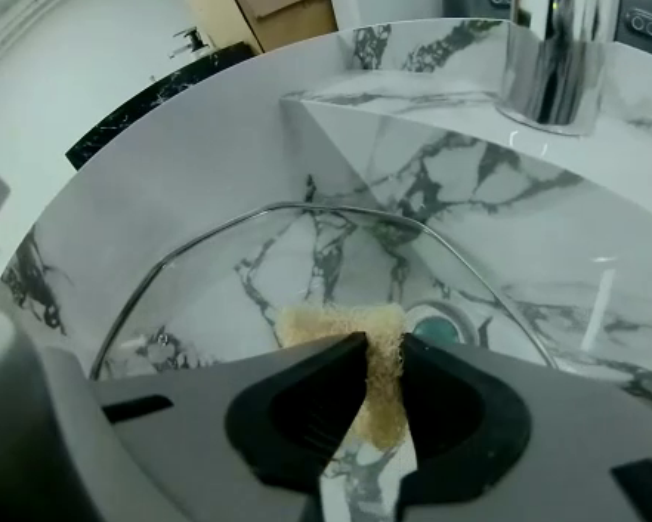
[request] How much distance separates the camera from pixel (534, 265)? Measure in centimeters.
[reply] Somewhere near 7.6cm.
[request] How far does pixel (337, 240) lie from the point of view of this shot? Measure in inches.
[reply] It's about 8.9in away.
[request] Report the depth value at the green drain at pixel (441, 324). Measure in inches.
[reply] Its depth is about 5.9in.
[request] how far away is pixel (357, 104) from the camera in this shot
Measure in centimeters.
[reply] 11.0cm, roughly.
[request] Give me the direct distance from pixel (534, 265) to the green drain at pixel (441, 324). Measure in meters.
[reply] Best guess: 0.086m.
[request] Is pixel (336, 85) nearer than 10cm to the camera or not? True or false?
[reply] False.
